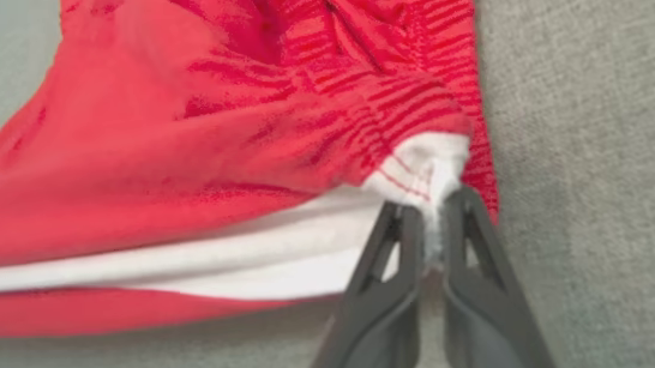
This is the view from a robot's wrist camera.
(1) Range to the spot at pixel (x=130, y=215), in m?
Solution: ~0.164 meters
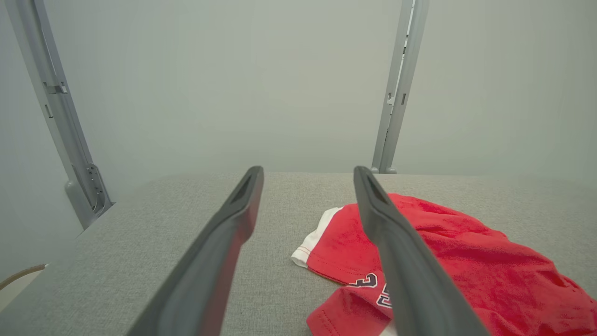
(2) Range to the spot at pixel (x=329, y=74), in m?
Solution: ~0.671 meters
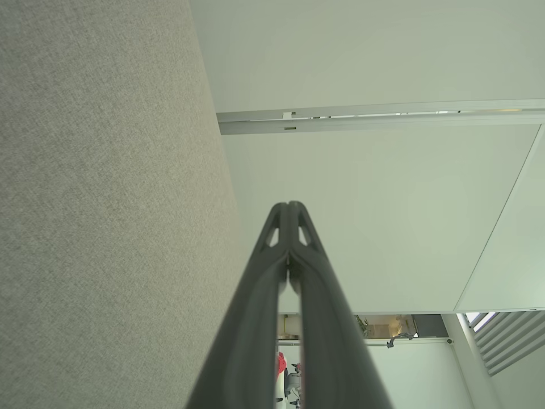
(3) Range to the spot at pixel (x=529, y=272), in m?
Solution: ~1.080 meters
